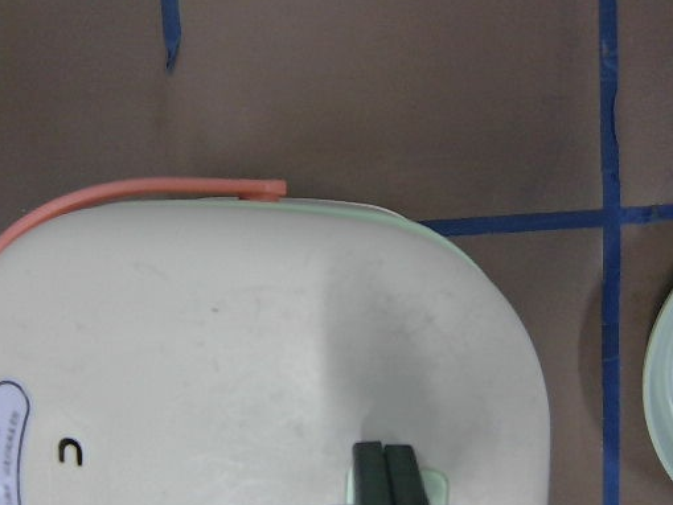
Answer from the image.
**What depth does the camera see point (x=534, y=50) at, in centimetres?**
roughly 34.3 centimetres

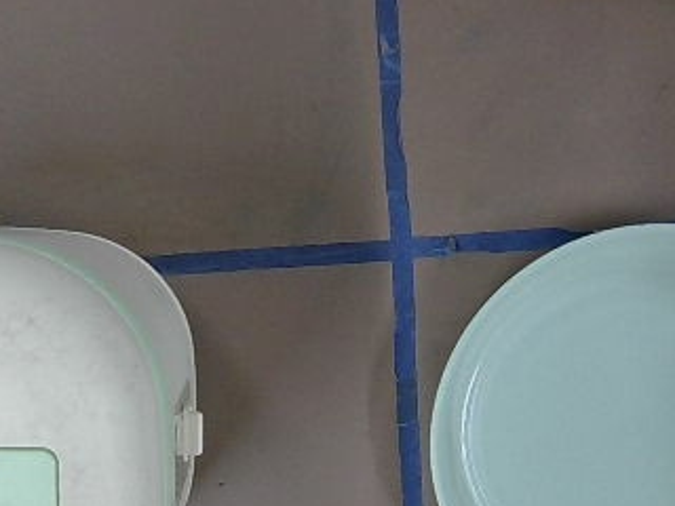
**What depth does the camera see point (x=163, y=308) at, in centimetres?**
roughly 39.4 centimetres

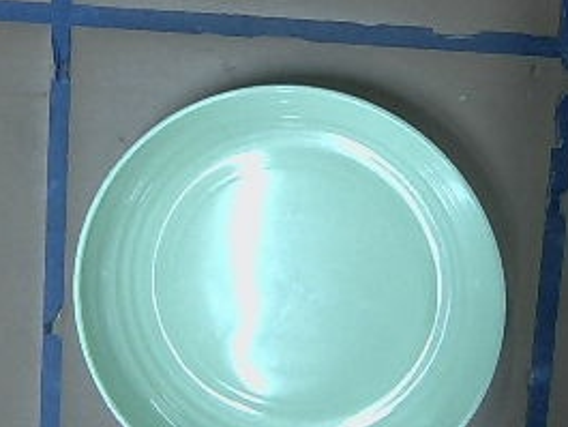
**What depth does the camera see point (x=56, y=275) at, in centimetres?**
roughly 50.7 centimetres

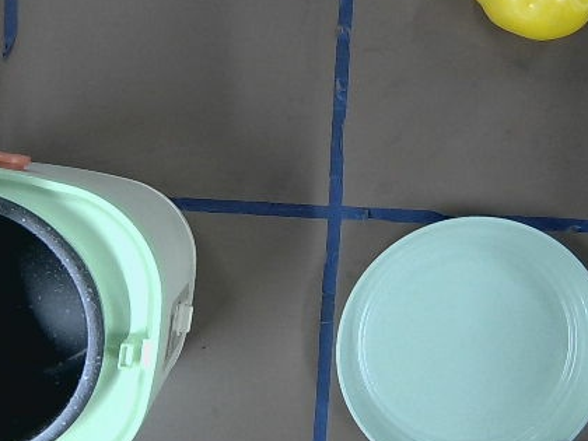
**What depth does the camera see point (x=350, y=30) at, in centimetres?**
roughly 47.4 centimetres

